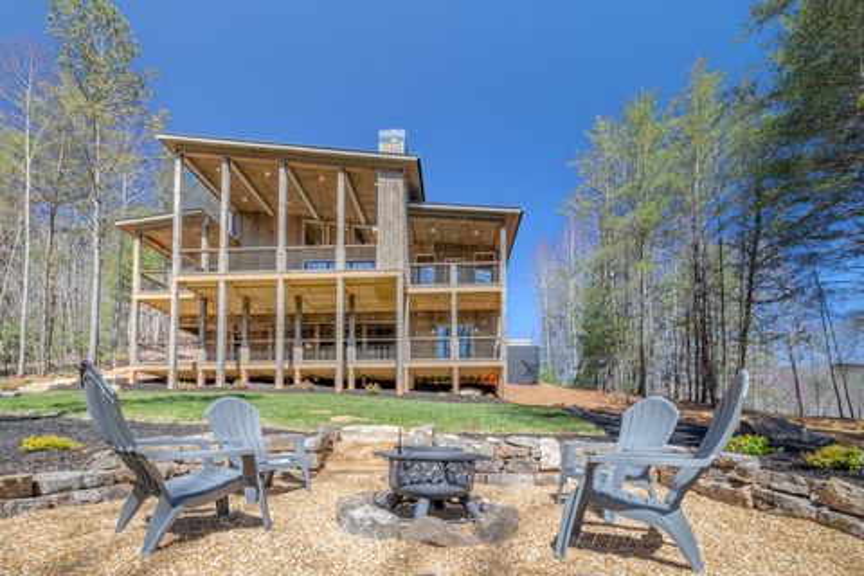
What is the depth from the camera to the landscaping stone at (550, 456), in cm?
516.8
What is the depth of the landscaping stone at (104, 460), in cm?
432.4
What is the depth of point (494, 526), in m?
3.38
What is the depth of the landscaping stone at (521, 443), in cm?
523.6
